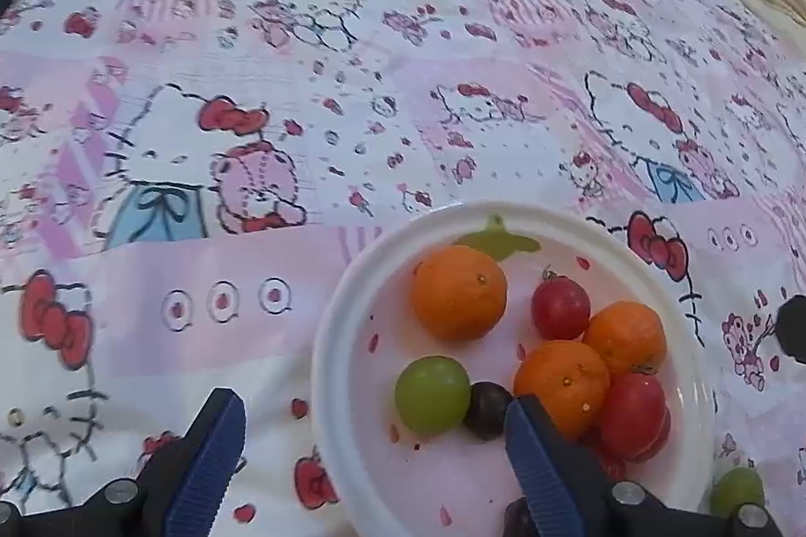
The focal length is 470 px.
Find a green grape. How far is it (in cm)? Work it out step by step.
Position in the image: (435, 386)
Opposite edges: (397, 412), (467, 377)
Size in the image = √((467 - 397)² + (412 - 377)²) = 78 px
Real size ≈ 3.2 cm
Distance from the camera = focal length × real size / size in the image = 470 × 3.2 / 78 = 19.3 cm
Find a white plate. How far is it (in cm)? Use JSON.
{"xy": [430, 505], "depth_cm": 17.1}
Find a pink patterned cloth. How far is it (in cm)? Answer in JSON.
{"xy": [70, 267], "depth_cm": 18.0}
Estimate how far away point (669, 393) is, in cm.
20.0
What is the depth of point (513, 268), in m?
0.23
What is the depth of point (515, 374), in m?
0.19
